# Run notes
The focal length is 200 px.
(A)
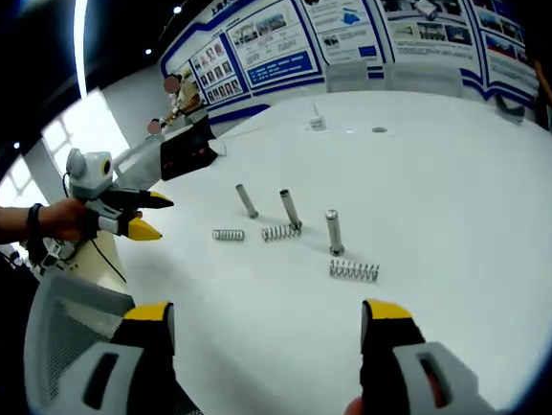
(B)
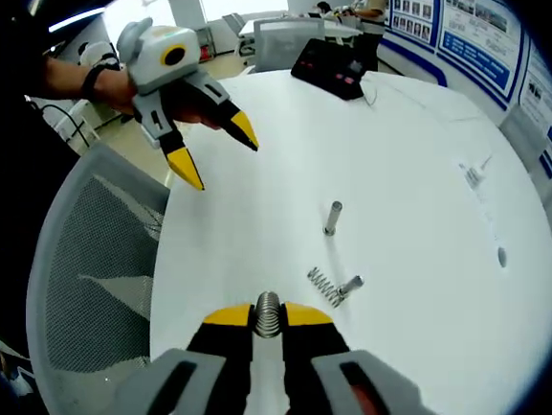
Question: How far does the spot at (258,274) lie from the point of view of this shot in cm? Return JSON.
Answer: {"estimate_cm": 22.7}

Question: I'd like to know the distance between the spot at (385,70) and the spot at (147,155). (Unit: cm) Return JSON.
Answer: {"estimate_cm": 347.2}

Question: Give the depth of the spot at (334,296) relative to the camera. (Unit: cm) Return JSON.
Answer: {"estimate_cm": 20.5}

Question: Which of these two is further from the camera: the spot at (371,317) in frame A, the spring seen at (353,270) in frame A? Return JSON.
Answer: {"estimate": "spring seen at (353,270) in frame A"}

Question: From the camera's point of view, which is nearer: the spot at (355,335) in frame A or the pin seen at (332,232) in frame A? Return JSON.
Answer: {"estimate": "spot at (355,335) in frame A"}

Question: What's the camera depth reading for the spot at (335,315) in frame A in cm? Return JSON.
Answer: {"estimate_cm": 16.1}

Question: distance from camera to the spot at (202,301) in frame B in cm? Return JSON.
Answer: {"estimate_cm": 21.2}

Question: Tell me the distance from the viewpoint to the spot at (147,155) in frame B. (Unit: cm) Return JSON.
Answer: {"estimate_cm": 165.2}

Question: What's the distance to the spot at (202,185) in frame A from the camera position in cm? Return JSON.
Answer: {"estimate_cm": 48.7}

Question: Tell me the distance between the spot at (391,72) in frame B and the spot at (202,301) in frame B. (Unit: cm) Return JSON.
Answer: {"estimate_cm": 357.3}

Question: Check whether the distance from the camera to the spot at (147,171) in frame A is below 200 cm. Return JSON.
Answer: {"estimate": true}

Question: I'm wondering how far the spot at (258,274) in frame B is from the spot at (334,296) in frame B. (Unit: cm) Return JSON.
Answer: {"estimate_cm": 9.2}

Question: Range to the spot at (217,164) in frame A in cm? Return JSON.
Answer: {"estimate_cm": 56.7}

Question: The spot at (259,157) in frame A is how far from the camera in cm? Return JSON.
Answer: {"estimate_cm": 50.1}

